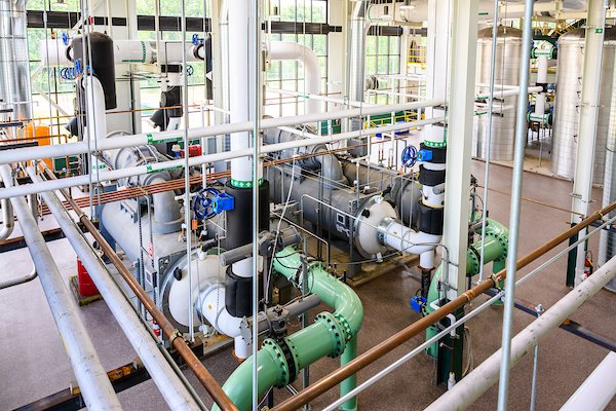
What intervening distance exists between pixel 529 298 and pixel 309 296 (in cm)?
338

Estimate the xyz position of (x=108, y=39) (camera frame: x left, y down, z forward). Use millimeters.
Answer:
(1672, -1389, 4633)

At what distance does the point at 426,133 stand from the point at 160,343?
4021 millimetres

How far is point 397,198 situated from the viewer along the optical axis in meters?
7.18

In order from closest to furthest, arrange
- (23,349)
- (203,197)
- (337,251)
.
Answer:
(203,197)
(23,349)
(337,251)

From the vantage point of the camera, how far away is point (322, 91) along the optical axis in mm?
13875

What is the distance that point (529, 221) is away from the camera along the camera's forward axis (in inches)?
333

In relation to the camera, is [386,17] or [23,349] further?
[386,17]

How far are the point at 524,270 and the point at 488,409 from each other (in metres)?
2.96

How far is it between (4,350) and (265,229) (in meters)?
3.22

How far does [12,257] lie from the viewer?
287 inches

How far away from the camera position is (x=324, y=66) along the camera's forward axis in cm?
1441

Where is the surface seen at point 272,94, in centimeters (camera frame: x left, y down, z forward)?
(97, -304, 1509)

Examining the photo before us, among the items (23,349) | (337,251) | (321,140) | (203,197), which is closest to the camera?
(203,197)

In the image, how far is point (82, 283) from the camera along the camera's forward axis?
20.2ft

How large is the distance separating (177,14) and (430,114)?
8.15 metres

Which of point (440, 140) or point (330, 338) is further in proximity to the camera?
point (440, 140)

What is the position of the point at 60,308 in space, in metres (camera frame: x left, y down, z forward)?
(0.69, 0.29, 1.53)

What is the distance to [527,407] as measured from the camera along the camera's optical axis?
14.5 feet

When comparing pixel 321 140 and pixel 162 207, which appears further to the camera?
pixel 162 207

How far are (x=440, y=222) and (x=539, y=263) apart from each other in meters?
2.71

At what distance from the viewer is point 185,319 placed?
487 centimetres

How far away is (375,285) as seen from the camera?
21.8 ft
